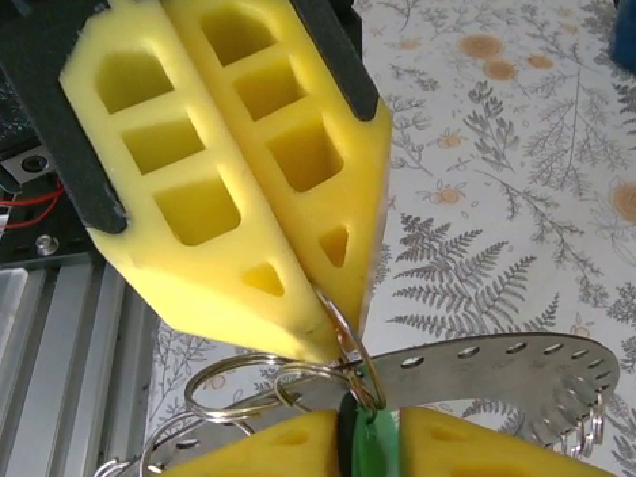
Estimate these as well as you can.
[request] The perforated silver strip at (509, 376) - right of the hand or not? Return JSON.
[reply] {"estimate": true}
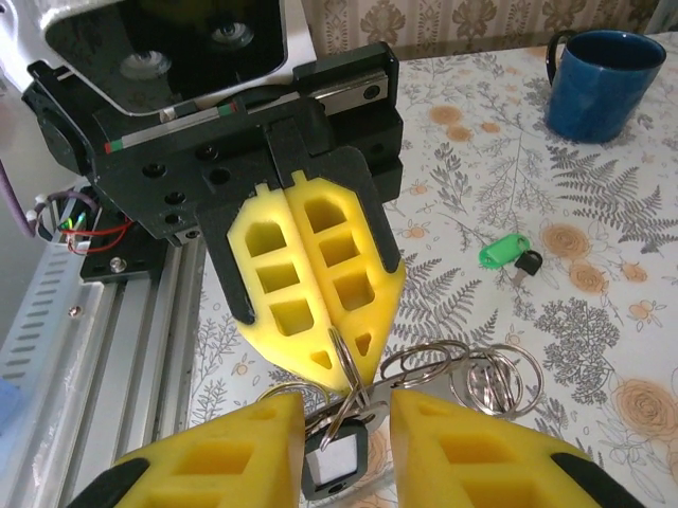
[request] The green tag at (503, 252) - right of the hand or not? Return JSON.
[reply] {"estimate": true}
